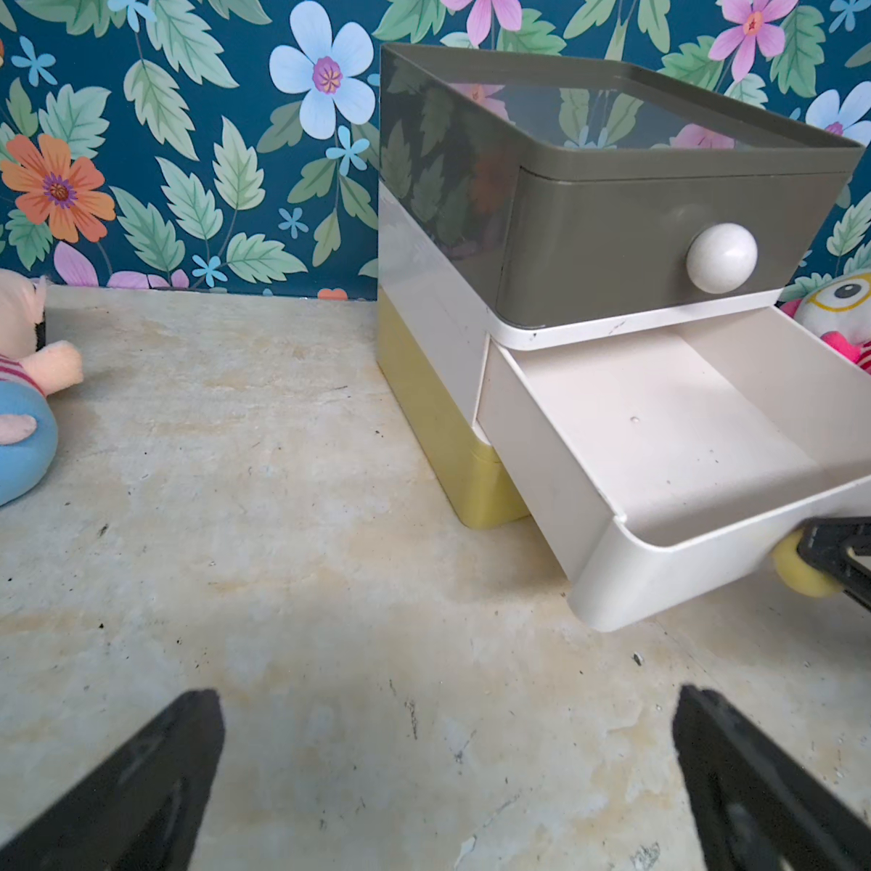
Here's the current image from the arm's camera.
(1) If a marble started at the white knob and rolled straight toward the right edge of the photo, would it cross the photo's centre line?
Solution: No
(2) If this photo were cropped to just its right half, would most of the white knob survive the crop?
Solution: Yes
